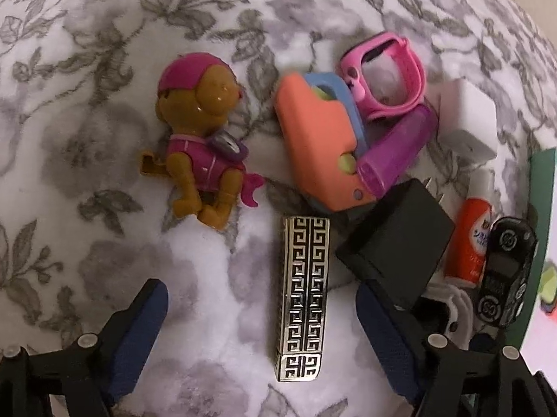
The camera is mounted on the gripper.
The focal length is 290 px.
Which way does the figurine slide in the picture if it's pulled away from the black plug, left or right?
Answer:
left
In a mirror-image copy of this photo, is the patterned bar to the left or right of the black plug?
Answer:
right
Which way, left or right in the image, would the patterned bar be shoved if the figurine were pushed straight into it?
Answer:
right
